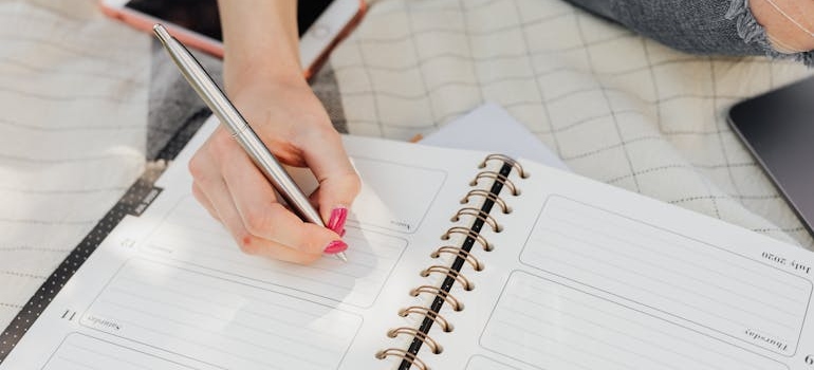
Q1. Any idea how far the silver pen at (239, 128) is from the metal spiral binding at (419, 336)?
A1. about 0.121 m

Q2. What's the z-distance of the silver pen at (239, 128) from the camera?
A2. about 0.499 m

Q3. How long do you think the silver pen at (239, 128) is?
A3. about 0.134 m

